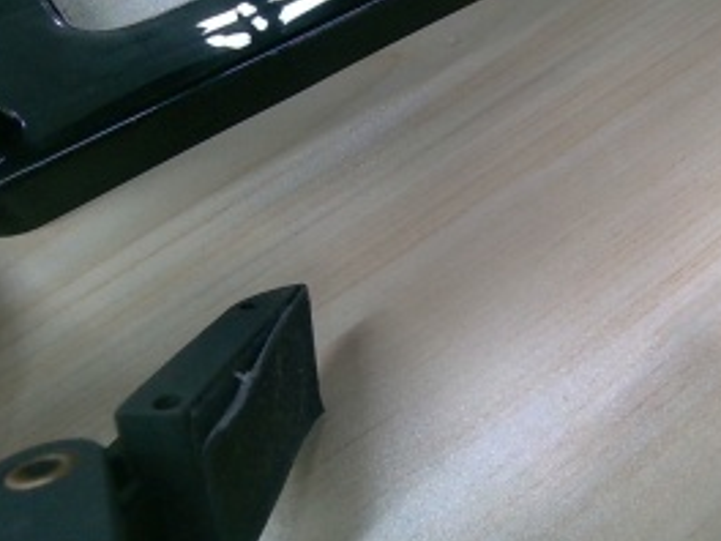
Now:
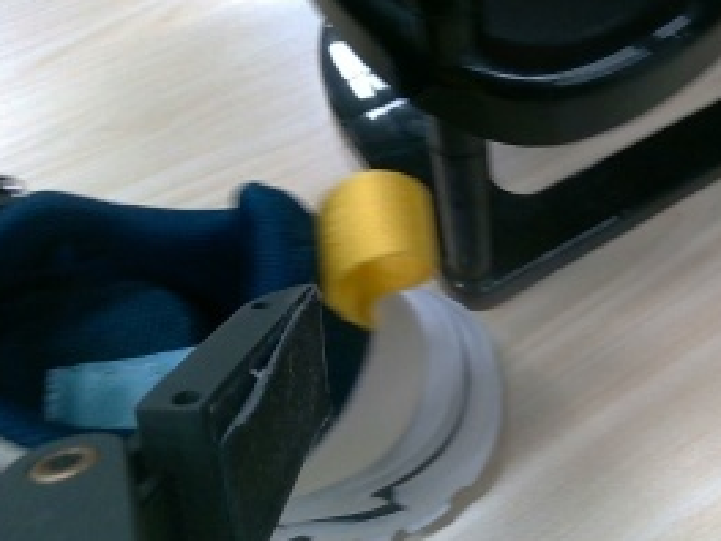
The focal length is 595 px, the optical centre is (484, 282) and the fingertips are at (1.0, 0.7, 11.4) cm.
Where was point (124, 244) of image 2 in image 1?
out of view
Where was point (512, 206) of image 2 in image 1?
[88, 48]
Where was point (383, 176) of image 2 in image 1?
out of view
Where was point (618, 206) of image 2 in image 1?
[272, 44]
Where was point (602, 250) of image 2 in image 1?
[261, 116]
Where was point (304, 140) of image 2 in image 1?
out of view
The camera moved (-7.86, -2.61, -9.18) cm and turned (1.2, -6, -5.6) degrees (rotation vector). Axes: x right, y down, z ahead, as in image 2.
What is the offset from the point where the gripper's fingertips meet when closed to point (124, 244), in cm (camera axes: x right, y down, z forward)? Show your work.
In image 1: out of view, so can't triangulate
Depth: about 14.2 cm
Right of the camera = (x - centre x) * depth / focal length = (124 - 484) * 14.2 / 595 = -8.6 cm
Down from the camera = (y - centre y) * depth / focal length = (244 - 282) * 14.2 / 595 = -0.9 cm
Offset = (right, down, depth) - fingertips = (-8.6, -0.9, 14.2) - (1.0, 0.7, 11.4) = (-9.6, -1.6, 2.8) cm
Between the fingers? no
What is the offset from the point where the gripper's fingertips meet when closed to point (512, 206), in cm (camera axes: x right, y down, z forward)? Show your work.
In image 1: (88, 48)
Lens distortion: small
Corrected for the turn = (88, 48) rotated by (-1.2, 6, 5.6) degrees = (197, 43)
Shift in x = 197 - 512 = -315 px
Pixels from centre = 197 - 484 = -287 px
Depth = (focal length * move right - pixels from centre * move ahead) / shift = (595 * (-7.86) - (-287) * (-9.18)) / (-315) = (-4676.7 - 2634.66) / (-315) = -7311.36 / (-315) = 23.2 cm
Right of the camera = (x - centre x) * depth / focal length = (512 - 484) * 23.2 / 595 = 1.1 cm
Down from the camera = (y - centre y) * depth / focal length = (206 - 282) * 23.2 / 595 = -3.0 cm
Offset = (right, down, depth) - fingertips = (1.1, -3.0, 23.2) - (1.0, 0.7, 11.4) = (0.1, -3.7, 11.8) cm
Between the fingers? no
